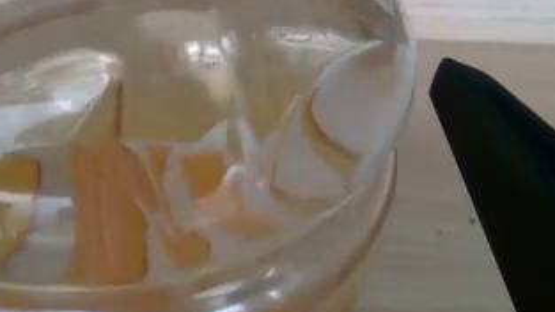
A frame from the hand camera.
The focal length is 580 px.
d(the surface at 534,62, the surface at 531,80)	2cm.
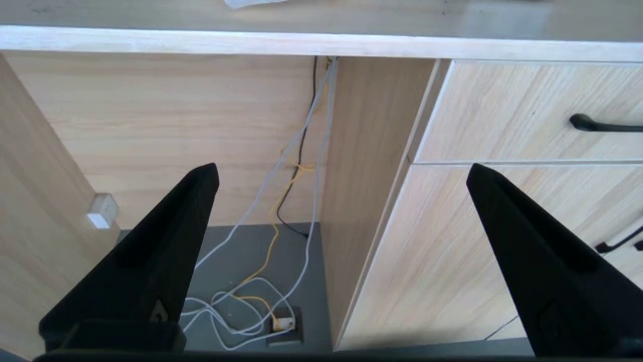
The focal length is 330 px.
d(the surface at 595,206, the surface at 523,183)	13cm.
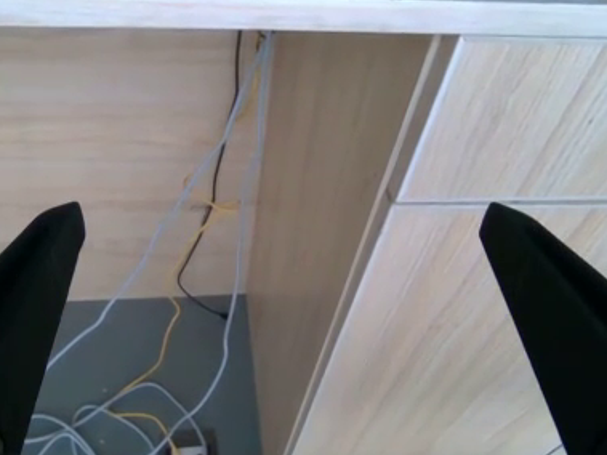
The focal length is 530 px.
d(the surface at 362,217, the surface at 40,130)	65cm.
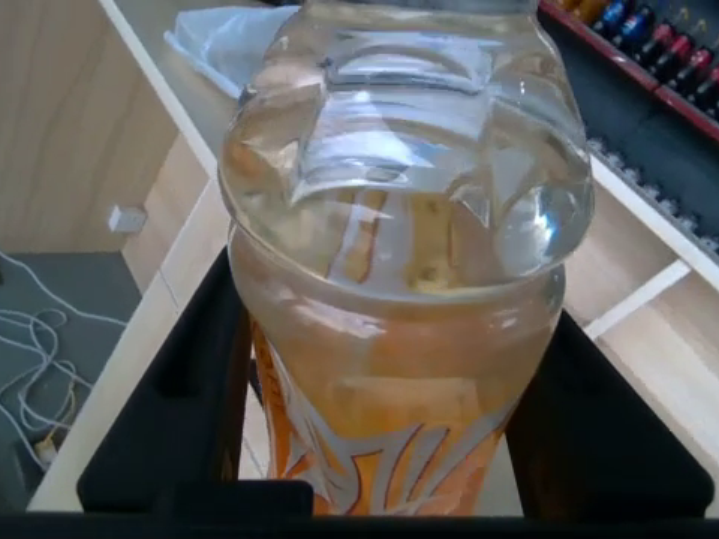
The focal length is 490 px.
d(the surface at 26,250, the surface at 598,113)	201cm.
